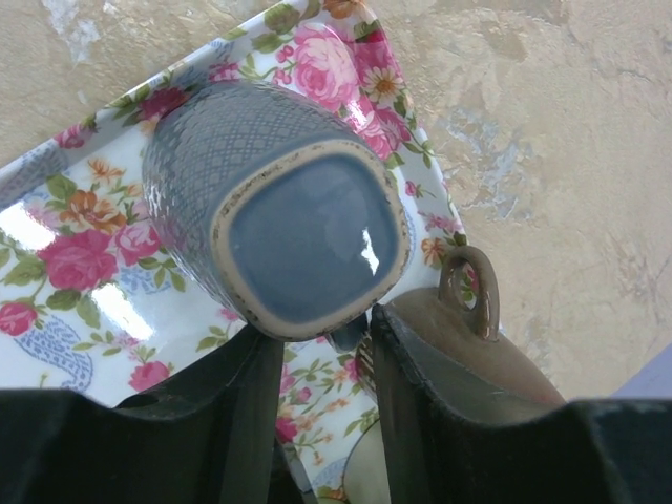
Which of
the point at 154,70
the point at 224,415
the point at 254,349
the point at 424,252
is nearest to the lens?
the point at 224,415

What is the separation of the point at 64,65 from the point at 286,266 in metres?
0.11

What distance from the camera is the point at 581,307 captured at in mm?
285

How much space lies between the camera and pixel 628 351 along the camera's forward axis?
1.061 feet

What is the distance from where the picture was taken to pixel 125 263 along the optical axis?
168 mm

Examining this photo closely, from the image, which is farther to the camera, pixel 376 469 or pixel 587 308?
pixel 587 308

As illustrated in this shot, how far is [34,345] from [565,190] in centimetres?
25.8

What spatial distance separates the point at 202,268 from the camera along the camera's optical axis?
0.10m

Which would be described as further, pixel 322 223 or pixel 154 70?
pixel 154 70

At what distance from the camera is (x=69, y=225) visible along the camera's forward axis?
0.16 metres

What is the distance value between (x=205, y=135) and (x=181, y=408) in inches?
2.60

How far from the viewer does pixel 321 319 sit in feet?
0.35

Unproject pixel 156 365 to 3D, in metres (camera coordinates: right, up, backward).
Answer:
(-0.074, -0.047, -0.186)

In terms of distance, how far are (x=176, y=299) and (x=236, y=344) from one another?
87mm

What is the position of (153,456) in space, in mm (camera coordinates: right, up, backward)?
(-20, -22, -49)

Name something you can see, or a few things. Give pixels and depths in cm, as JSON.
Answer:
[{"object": "brown ringed lid", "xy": [480, 347], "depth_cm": 18.6}, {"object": "floral tray", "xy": [34, 242], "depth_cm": 15.5}, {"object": "grey-blue mug", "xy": [296, 231], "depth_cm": 9.9}]

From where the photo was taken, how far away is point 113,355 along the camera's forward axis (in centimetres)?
17.8

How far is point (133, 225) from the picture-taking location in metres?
0.17
